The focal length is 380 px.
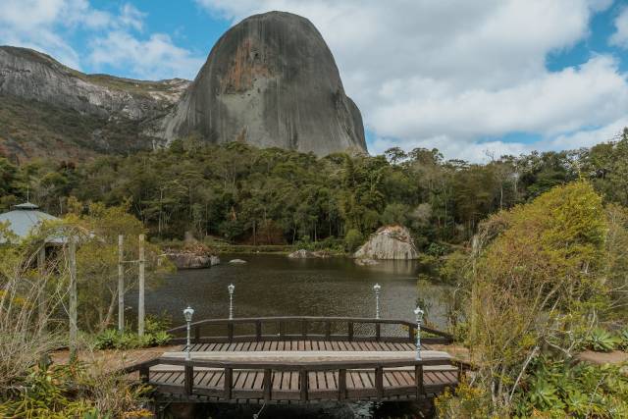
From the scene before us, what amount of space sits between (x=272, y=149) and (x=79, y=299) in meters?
67.1

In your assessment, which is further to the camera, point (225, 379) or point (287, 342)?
point (287, 342)

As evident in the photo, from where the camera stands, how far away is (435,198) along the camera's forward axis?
47438 millimetres

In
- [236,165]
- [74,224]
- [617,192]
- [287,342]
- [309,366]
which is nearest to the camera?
[309,366]

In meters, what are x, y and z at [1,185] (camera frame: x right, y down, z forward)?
(-31.51, -2.37, 38.72)

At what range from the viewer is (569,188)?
272 inches

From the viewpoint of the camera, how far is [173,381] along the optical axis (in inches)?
258

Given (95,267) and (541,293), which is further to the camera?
(95,267)

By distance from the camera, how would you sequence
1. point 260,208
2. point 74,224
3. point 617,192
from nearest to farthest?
1. point 74,224
2. point 617,192
3. point 260,208

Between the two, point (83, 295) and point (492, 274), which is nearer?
point (492, 274)

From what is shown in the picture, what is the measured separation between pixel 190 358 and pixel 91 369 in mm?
1804

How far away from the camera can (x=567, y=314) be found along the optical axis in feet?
21.3

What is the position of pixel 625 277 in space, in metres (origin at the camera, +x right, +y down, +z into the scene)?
(6.91, 1.50, 8.52)

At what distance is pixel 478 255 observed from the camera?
9883 millimetres

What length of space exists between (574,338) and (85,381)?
7775mm

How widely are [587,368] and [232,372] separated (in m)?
6.08

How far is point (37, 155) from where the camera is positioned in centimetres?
6756

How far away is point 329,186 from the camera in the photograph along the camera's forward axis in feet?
179

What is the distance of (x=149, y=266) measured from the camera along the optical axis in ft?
41.3

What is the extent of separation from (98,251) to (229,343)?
177 inches

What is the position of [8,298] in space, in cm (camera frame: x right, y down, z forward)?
(-590, 172, 741)

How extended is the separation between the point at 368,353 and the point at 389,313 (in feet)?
28.0

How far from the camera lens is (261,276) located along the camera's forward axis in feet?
88.3
